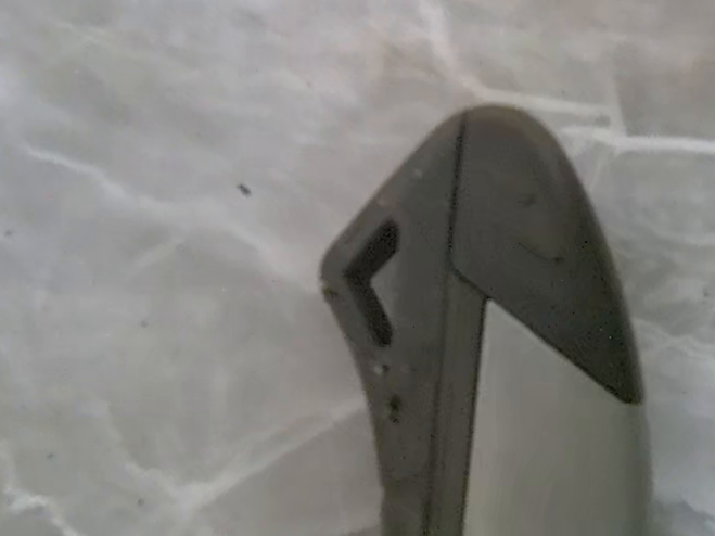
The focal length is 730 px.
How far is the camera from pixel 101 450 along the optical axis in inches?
4.11

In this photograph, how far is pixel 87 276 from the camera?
0.352 ft

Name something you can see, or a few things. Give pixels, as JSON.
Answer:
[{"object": "grey art knife", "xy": [515, 534]}]

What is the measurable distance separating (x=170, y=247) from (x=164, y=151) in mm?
12

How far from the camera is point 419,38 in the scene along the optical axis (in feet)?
0.35

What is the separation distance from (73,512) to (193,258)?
0.04 metres

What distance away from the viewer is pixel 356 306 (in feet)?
0.32

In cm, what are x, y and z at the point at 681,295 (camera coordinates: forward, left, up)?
(10.1, -4.8, -0.4)

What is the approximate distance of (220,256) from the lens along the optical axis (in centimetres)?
10.6

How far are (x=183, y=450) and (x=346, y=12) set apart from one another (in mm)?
61

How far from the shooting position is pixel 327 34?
10.9cm

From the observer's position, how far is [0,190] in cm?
10.9

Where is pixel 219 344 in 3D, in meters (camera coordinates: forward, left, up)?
(0.105, 0.017, -0.010)

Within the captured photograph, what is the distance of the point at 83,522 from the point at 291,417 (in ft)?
0.10

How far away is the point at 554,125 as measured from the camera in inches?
4.15
